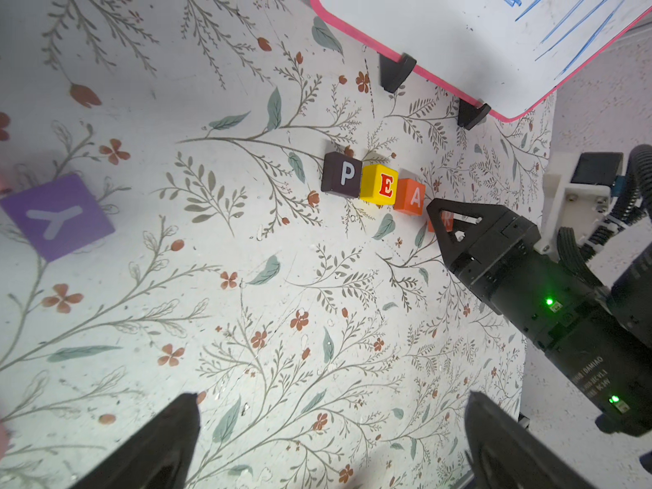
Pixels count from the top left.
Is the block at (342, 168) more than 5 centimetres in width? No
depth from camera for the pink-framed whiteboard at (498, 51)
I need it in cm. 27 centimetres
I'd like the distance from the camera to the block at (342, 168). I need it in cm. 23 centimetres
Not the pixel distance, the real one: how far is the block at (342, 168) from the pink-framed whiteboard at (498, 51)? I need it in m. 0.19 metres
